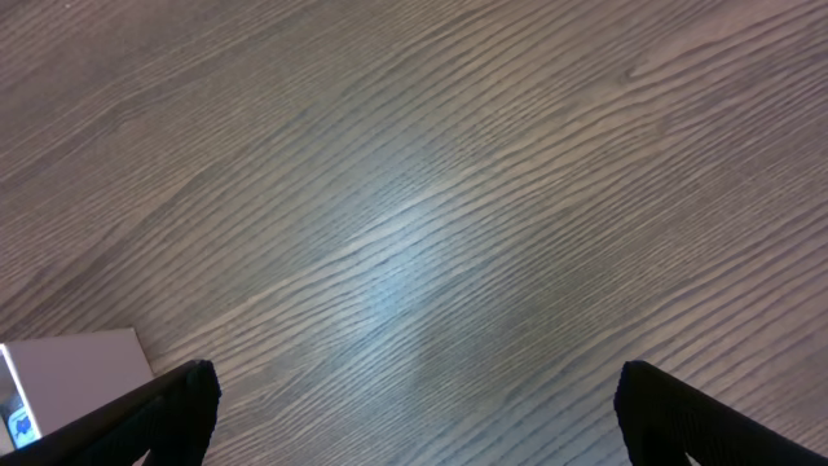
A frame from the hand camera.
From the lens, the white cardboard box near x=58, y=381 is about 263 mm away.
